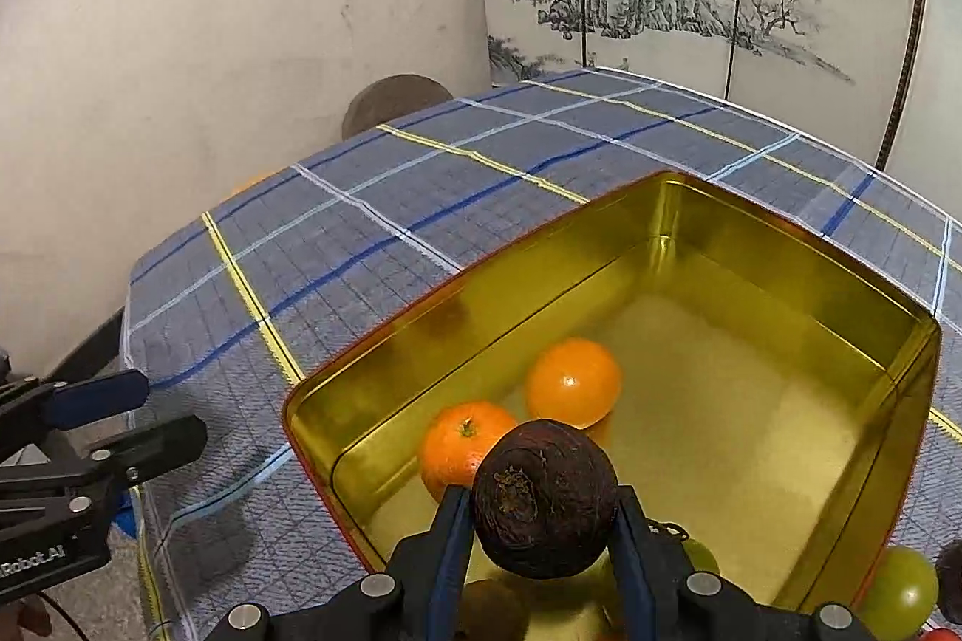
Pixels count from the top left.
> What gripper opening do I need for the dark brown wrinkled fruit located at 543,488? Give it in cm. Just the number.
3.4
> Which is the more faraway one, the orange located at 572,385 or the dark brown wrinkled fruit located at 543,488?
orange
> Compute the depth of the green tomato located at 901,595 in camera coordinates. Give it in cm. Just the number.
10.2
